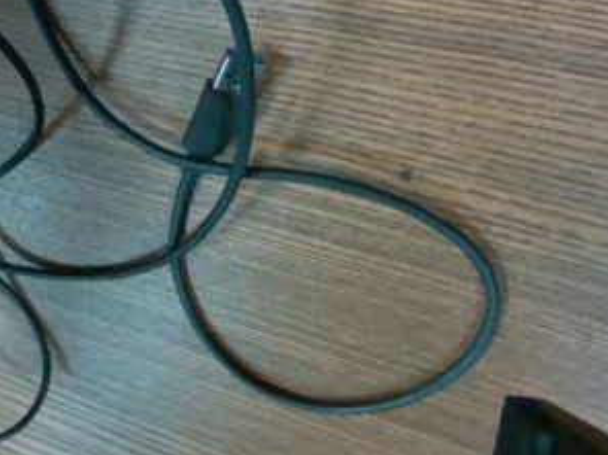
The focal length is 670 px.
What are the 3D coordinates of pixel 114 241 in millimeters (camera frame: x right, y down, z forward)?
(-72, 6, 246)

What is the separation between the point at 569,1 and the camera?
176mm

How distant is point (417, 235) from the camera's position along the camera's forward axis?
21.5 centimetres

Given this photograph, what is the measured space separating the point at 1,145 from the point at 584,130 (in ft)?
0.636

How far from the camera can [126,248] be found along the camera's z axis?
0.245 m

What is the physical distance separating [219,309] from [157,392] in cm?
5.6

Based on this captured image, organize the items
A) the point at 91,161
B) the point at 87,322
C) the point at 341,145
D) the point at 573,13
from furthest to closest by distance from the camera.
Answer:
the point at 87,322
the point at 91,161
the point at 341,145
the point at 573,13

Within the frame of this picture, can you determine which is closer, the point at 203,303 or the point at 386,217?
the point at 386,217

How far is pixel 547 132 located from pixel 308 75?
0.067 metres

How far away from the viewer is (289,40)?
196 mm

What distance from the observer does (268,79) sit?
203 mm

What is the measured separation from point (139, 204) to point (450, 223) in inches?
4.13

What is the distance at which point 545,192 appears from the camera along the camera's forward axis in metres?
0.200

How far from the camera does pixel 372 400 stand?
0.815 ft

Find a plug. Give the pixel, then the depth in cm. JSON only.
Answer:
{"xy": [219, 93], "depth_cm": 19.6}

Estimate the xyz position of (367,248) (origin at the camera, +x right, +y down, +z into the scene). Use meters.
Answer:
(0.019, 0.006, 0.222)

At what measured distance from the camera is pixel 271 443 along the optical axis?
27.2cm

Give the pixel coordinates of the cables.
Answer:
[196, 153]

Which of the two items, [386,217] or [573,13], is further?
[386,217]
